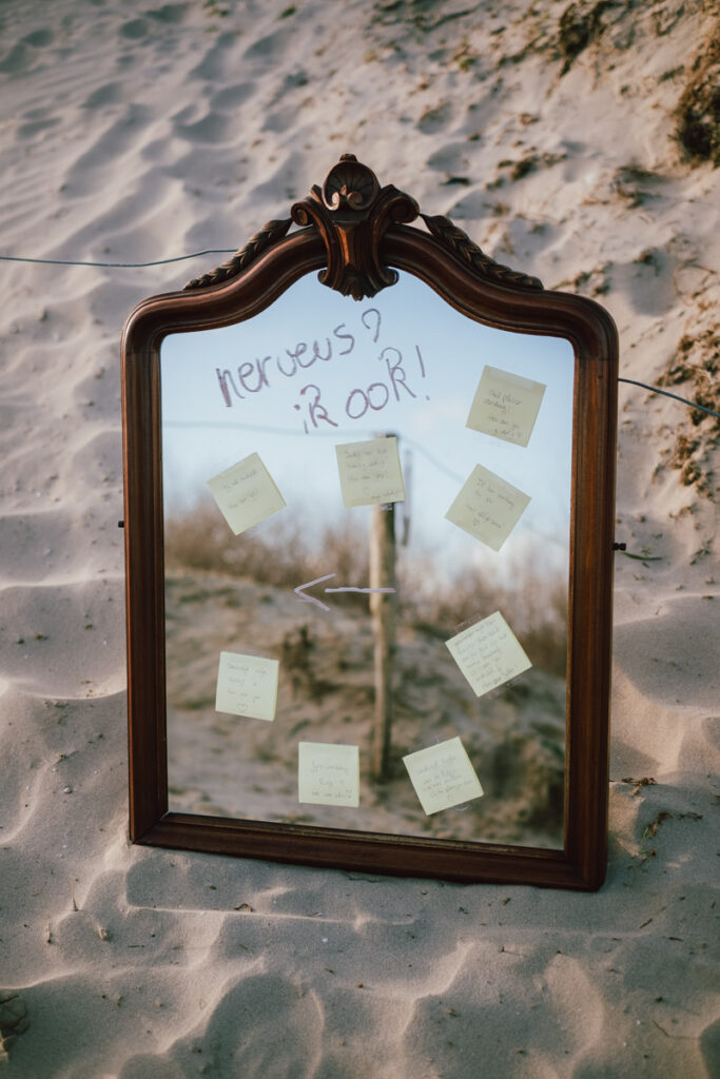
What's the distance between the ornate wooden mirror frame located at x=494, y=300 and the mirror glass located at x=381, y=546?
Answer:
1.1 feet
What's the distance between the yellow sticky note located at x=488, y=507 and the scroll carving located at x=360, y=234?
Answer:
1.2 feet
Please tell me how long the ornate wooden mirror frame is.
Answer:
2.8 feet
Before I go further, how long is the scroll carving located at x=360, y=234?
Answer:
1.4 feet
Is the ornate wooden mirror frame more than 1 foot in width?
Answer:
Yes
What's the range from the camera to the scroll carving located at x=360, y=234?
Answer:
4.4 feet
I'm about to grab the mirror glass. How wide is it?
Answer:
1.6 feet
